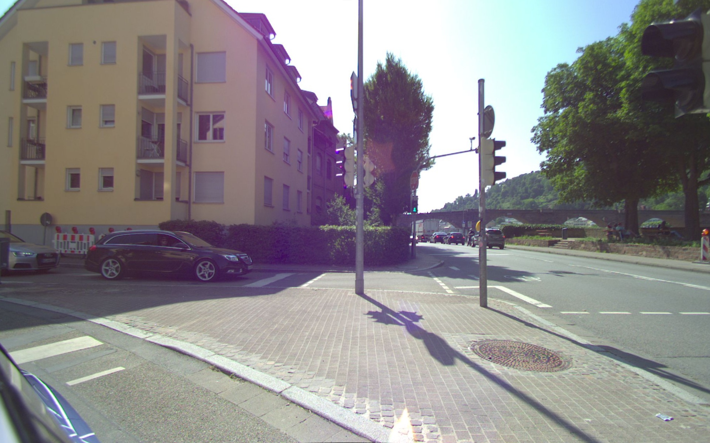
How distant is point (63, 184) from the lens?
654 inches

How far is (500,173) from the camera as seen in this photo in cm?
656

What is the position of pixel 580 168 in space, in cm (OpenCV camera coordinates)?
(2121, -465, 3387)

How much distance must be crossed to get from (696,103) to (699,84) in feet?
0.49

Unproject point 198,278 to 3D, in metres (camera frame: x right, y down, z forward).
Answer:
(-4.22, 1.59, 10.31)

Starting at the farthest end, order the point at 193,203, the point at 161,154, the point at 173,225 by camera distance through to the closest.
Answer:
the point at 193,203
the point at 161,154
the point at 173,225

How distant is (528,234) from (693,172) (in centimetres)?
1841

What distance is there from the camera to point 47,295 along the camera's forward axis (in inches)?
300

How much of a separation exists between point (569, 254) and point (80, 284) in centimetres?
2442

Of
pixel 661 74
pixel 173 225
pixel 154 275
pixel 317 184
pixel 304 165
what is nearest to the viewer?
pixel 661 74

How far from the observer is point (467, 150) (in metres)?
17.0

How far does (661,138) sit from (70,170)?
113 feet

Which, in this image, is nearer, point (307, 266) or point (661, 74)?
point (661, 74)

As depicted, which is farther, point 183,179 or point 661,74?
point 183,179

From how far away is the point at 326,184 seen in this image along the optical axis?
3284 centimetres

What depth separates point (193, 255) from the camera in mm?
10357

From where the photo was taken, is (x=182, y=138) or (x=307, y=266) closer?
(x=307, y=266)

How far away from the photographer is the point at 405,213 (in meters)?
19.8

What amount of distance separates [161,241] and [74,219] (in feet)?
28.8

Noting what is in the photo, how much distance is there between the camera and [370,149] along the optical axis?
65.2ft

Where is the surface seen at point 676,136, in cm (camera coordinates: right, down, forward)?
(1970, -493, 2227)

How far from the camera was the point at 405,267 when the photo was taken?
49.8ft

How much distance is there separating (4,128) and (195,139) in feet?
33.1
